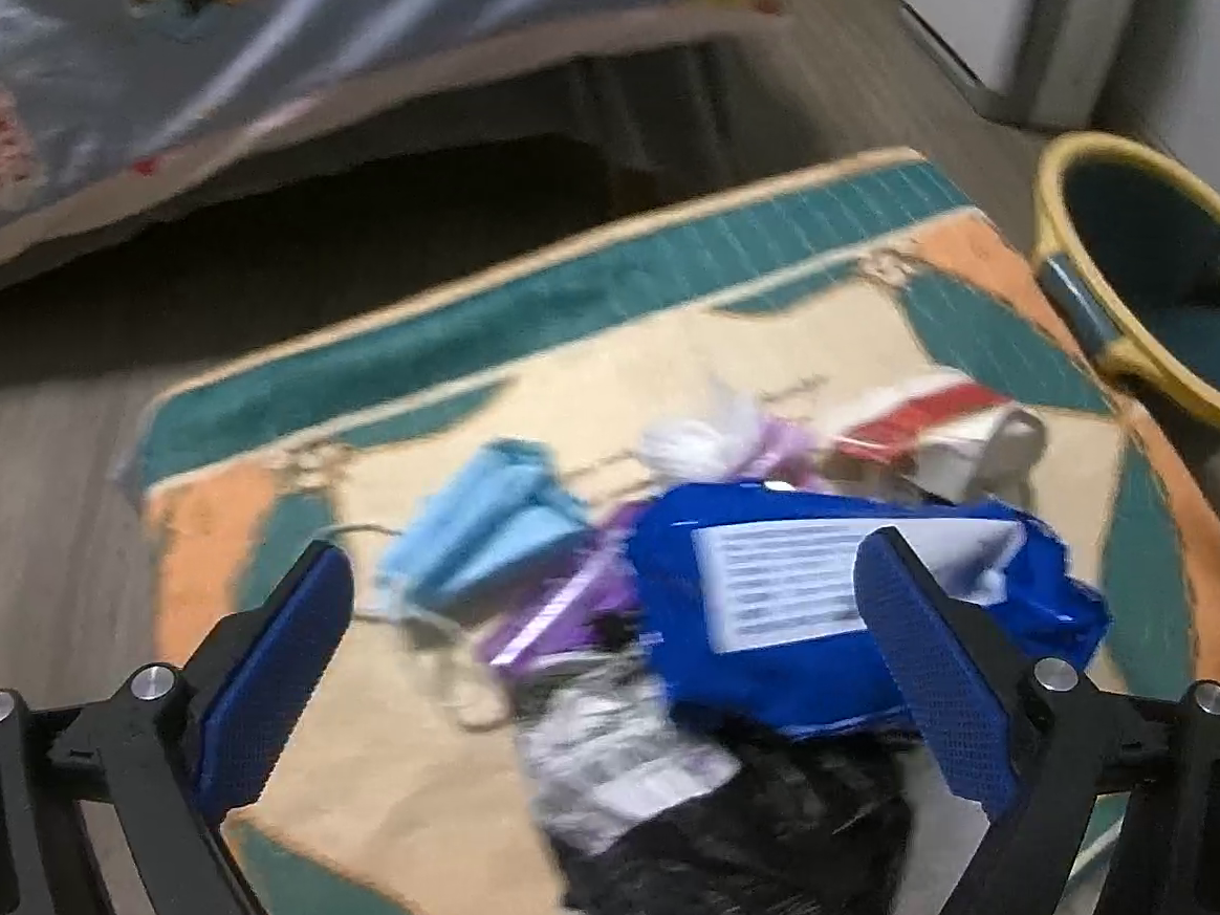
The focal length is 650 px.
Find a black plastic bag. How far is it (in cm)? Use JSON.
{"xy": [737, 863], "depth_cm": 13.1}
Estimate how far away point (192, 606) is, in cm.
24.4
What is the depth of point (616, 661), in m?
0.18
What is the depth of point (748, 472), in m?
0.22
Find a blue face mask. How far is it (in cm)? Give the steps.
Position in the image: (503, 517)
Opposite edges: (439, 492), (501, 583)
Apparent span = sqrt((501 - 439)^2 + (583 - 492)^2) = 110 px
Real span ≈ 4.3 cm
Distance = focal length * real span / apparent span = 650 * 4.3 / 110 = 25.4 cm
